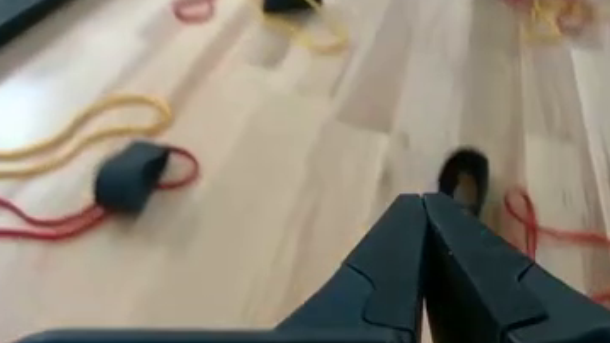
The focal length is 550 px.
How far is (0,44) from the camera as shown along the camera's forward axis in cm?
40.2

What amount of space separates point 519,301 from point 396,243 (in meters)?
0.022

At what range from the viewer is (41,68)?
1.269 feet

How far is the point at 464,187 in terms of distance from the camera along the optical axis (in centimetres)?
31.2

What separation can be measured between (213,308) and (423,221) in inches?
7.25

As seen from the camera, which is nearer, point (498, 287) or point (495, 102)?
point (498, 287)

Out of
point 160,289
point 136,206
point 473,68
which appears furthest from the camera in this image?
point 473,68

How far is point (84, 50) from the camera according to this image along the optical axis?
406 millimetres

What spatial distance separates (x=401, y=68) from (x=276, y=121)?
0.115 metres

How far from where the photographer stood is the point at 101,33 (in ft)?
1.395

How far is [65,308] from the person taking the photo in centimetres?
25.4

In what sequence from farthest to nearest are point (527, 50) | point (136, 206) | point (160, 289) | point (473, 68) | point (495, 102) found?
point (527, 50), point (473, 68), point (495, 102), point (136, 206), point (160, 289)

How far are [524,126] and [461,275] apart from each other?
32.0 cm

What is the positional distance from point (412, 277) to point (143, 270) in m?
0.220

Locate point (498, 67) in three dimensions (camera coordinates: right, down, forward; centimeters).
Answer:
(15.4, -8.3, 41.8)

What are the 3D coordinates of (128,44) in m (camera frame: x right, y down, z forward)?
(-0.128, -0.093, 0.415)

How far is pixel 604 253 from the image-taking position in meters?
0.282

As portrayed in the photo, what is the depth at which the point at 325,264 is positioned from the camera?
275 millimetres

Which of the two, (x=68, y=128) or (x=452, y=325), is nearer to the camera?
(x=452, y=325)

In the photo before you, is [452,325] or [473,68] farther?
[473,68]

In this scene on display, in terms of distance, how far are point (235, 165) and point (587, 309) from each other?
274mm

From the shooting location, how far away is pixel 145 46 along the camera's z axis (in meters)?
0.415

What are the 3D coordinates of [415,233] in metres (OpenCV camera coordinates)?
(0.017, 0.010, 0.085)
